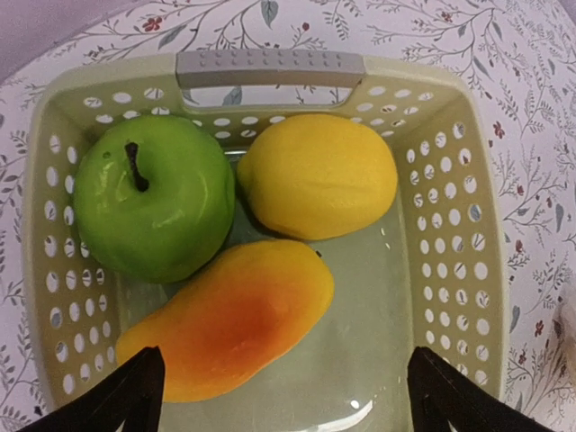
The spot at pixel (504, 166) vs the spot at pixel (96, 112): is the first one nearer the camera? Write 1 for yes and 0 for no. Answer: 0
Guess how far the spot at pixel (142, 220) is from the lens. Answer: roughly 0.112 m
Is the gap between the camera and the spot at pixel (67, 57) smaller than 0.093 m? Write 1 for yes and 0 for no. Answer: 0
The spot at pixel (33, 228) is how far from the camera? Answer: roughly 0.095 m
